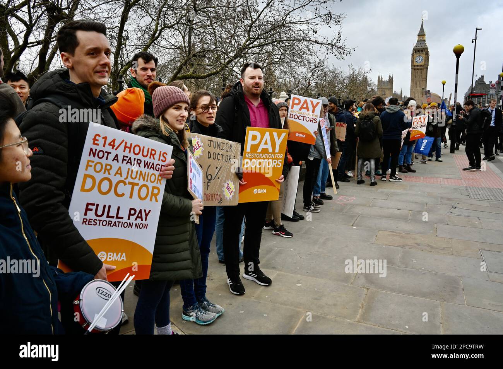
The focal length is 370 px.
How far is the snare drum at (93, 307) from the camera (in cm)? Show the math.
Edges: (98, 279), (98, 332)
Actual span ≈ 23.9 cm
Apparent span = 332 - 279 = 53 px
Distance = focal length * actual span / apparent span = 370 * 23.9 / 53 = 166.8 cm
